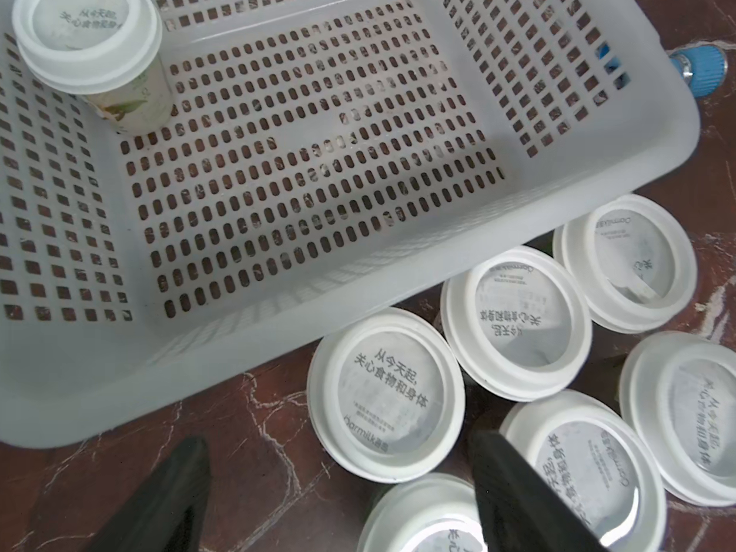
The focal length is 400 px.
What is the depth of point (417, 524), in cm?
16.1
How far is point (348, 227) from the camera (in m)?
0.274
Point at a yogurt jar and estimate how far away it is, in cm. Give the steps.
Position in the image: (385, 392)
Edges: (316, 432), (458, 367)
Size in the image = √((458 - 316)² + (432 - 367)²) = 156 px
Real size ≈ 6.9 cm
Depth = focal length × real size / size in the image = 400 × 6.9 / 156 = 17.7 cm
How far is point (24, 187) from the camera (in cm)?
18.9
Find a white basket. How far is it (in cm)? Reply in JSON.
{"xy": [412, 113], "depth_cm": 30.5}
